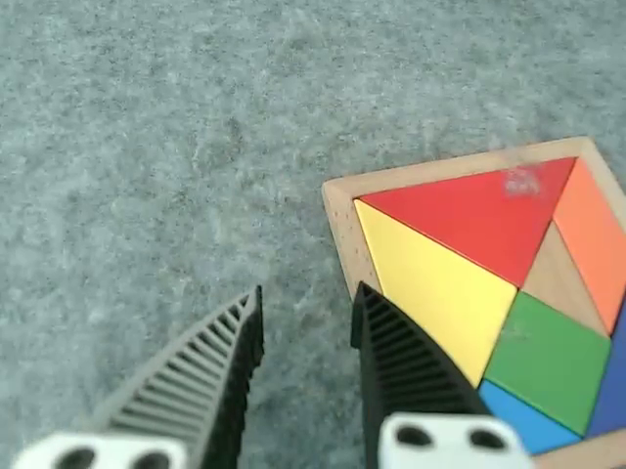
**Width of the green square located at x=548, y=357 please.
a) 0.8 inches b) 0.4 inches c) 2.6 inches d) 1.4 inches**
d) 1.4 inches

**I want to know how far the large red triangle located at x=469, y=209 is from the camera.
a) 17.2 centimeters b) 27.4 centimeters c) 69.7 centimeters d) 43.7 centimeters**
a) 17.2 centimeters

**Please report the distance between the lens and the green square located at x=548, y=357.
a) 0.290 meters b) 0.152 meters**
b) 0.152 meters

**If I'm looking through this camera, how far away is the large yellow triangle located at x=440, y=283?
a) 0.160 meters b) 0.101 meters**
a) 0.160 meters

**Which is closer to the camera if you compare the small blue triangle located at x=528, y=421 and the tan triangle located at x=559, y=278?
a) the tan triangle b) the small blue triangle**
b) the small blue triangle

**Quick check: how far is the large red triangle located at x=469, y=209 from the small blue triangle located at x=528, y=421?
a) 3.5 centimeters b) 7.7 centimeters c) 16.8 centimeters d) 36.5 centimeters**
b) 7.7 centimeters

